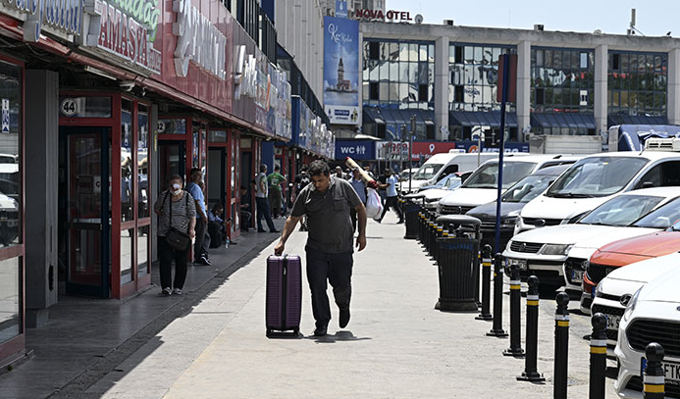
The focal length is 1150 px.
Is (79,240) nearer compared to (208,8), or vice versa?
(79,240)

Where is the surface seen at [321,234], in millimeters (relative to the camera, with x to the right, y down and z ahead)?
(-191, 362, 11826)

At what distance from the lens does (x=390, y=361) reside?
10.3 meters

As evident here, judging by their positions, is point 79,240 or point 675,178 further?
point 675,178

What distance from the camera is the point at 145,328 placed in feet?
40.3

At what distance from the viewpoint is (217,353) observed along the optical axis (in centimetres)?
1054

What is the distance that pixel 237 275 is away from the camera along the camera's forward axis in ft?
60.5

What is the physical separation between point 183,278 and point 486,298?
434 centimetres

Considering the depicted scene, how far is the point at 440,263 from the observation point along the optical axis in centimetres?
1386

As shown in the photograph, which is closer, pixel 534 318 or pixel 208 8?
pixel 534 318

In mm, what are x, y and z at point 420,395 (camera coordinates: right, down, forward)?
(606, 1479, 8699)

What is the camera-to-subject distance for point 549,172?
82.6ft

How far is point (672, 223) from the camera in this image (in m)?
15.0

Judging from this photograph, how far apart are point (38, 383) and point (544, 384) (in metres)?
4.00

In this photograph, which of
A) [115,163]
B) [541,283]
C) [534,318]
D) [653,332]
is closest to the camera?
[653,332]

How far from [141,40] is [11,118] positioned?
139 inches

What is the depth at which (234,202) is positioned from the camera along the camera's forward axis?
27.6 m

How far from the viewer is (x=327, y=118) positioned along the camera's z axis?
78373 millimetres

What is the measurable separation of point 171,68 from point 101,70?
3813 millimetres

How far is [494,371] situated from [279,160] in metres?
39.0

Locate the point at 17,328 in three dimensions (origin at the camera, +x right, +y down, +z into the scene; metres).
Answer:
(-2.79, 1.12, 9.97)

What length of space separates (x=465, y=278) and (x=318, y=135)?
41998mm

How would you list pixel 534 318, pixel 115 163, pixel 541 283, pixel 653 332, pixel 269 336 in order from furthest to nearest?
pixel 541 283 > pixel 115 163 > pixel 269 336 > pixel 534 318 > pixel 653 332
